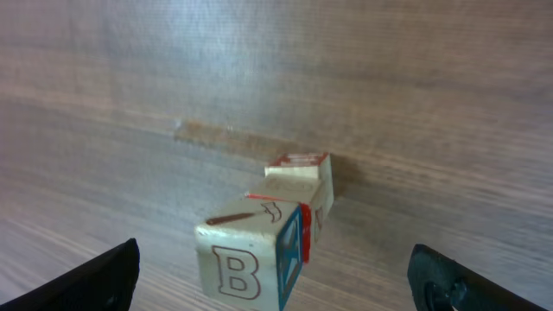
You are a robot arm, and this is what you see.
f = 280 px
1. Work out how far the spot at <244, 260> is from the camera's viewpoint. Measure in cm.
The spot at <244, 260> sits 9.2 cm from the camera.
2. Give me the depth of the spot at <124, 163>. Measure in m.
The spot at <124, 163> lies at roughly 0.230 m from the camera.
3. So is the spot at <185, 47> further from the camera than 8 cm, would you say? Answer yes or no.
Yes.
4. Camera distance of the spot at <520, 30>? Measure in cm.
The spot at <520, 30> sits 12.2 cm from the camera.
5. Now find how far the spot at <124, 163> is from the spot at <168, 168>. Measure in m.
Straight-line distance, the spot at <168, 168> to the spot at <124, 163>: 0.045 m.
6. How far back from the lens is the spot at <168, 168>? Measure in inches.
The distance from the camera to the spot at <168, 168> is 8.4 in.
